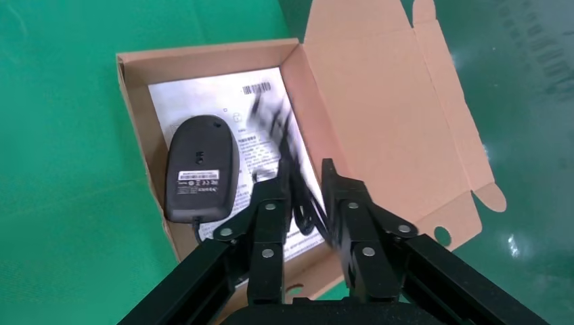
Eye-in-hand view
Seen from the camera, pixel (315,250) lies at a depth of 31.9 centimetres.
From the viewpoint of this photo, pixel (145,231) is 24.9 centimetres away.
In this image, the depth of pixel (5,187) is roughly 21.0 centimetres.
